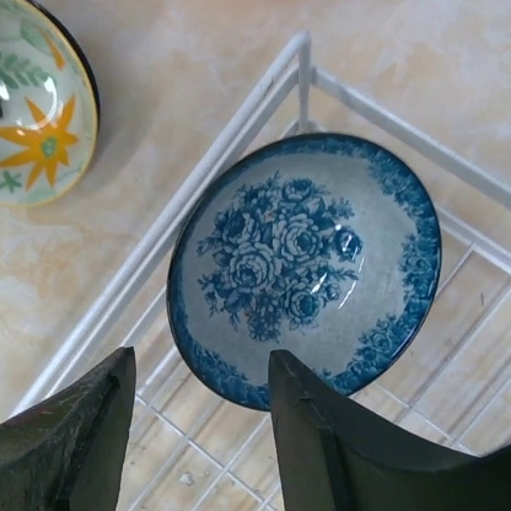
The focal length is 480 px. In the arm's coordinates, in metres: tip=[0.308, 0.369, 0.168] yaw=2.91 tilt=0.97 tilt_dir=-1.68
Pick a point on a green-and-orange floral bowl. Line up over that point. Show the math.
Green-and-orange floral bowl: pixel (21, 159)
Spot straight below the gripper: (229, 350)
Gap right in the picture ≈ -0.143 m
Gap up in the picture ≈ 0.117 m
Picture right, in the arm's axes = (cos(yaw), sin(yaw)) = (cos(2.91), sin(2.91)) = (-0.973, 0.230)
Picture up, in the arm's axes = (-sin(yaw), cos(yaw)) = (-0.230, -0.973)
Move = gap right × picture right + gap up × picture up = -0.143 × (-0.973, 0.230) + 0.117 × (-0.230, -0.973) = (0.112, -0.147) m
Target = tip + move = (0.308, 0.369) + (0.112, -0.147) = (0.420, 0.222) m
Distance to move = √(0.112² + (-0.147)²) = 0.185 m
Already lined up (within 0.02 m)? 0.185 ≥ 0.02, so no
